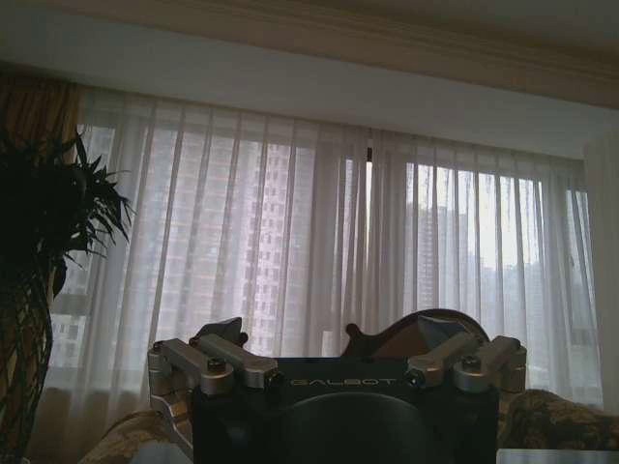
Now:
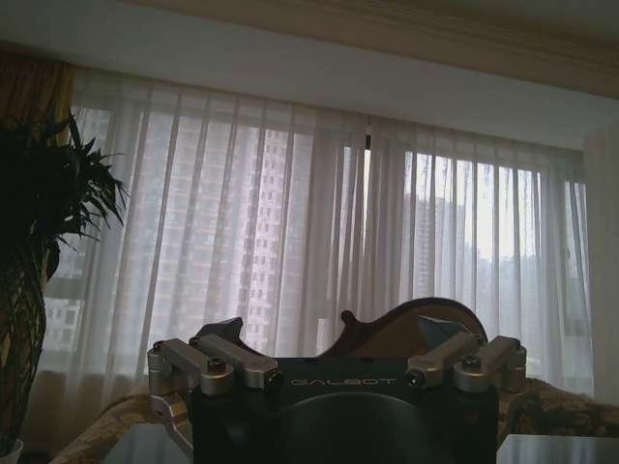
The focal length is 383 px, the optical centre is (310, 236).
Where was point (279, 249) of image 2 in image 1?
[282, 262]
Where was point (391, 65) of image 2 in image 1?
[391, 79]
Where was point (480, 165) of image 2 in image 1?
[481, 175]
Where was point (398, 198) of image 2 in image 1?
[401, 209]
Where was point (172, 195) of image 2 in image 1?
[176, 209]
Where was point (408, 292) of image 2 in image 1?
[412, 304]
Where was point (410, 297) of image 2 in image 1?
[414, 308]
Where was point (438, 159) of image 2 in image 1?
[439, 169]
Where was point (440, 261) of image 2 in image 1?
[444, 271]
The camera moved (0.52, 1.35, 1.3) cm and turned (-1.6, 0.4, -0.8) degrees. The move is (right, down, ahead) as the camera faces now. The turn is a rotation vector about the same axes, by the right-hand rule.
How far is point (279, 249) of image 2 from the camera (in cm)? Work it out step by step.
Same point in image 1: (282, 262)
Lens distortion: small
Without the rotation = (282, 262) rotated by (1.6, -0.4, 0.8) degrees = (279, 251)
Shift in y = 251 - 249 = 2 px, too small to triangulate
Estimated depth ≈ 254.3 cm
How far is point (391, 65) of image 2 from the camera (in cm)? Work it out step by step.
Same point in image 1: (391, 79)
Lens distortion: small
Without the rotation = (391, 79) rotated by (1.6, -0.4, 0.8) degrees = (391, 68)
Shift in y = 68 - 65 = 3 px, too small to triangulate
Estimated depth ≈ 200.0 cm
